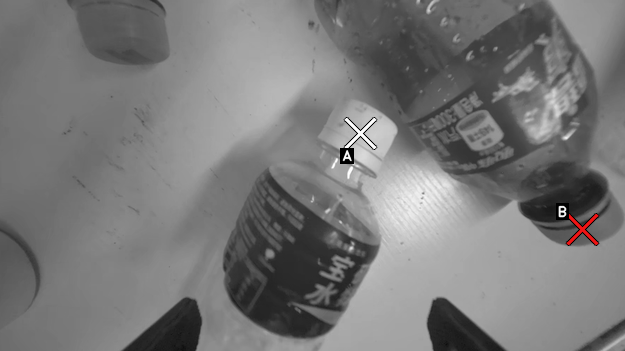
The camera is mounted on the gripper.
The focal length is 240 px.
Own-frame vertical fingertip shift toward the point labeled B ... Up
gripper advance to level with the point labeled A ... 1.2 inches
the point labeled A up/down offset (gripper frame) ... Up 2.4 inches
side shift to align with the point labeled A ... Right 0.7 inches
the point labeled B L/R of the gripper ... Right
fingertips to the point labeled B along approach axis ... 0.9 inches
